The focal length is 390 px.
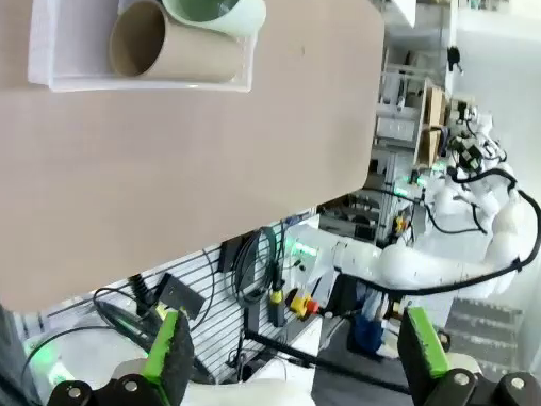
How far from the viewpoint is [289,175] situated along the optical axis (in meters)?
0.794

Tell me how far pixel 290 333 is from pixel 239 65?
3.312 ft

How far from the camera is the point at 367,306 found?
291.3 cm

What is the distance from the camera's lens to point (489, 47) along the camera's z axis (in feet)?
12.465

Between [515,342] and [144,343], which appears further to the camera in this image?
[515,342]

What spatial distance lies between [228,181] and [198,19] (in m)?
0.293

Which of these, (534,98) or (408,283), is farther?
(534,98)

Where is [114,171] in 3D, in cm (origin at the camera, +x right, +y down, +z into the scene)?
(-18.3, -3.8, 42.7)

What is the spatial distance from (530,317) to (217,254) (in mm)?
5130

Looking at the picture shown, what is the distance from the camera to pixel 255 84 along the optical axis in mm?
626

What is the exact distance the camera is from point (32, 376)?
0.483 meters

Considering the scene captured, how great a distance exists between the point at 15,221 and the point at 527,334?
5.627 m

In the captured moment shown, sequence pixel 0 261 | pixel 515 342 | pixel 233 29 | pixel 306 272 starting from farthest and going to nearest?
1. pixel 515 342
2. pixel 306 272
3. pixel 233 29
4. pixel 0 261

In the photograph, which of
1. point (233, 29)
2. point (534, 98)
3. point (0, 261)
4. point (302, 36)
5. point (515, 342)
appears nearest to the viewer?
point (0, 261)

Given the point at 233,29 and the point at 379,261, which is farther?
the point at 379,261

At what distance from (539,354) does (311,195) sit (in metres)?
4.502

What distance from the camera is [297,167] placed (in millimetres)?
819

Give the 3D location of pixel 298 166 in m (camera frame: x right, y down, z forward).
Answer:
(0.060, -0.078, 0.825)

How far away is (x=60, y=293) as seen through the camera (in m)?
0.387

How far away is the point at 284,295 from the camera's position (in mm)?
1199

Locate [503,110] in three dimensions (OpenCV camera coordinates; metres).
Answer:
(2.895, -1.184, 4.126)

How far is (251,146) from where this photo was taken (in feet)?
2.160

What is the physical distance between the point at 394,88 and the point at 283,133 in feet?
11.308
